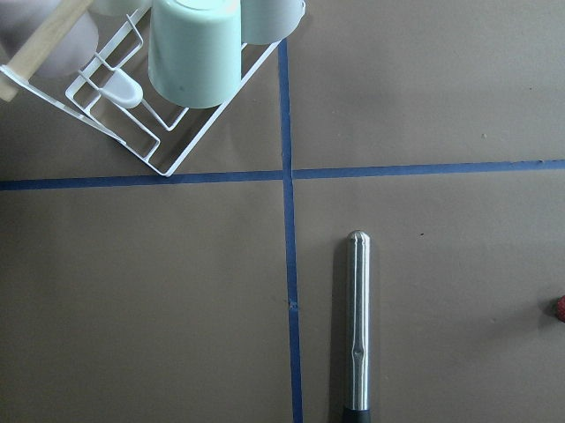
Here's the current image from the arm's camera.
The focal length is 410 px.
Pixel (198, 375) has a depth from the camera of 41.3 cm.
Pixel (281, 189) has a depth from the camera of 42.0 cm.
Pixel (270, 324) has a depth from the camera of 41.6 cm.
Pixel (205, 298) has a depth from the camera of 41.5 cm.
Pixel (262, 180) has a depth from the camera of 42.0 cm.
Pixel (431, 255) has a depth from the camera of 42.2 cm.
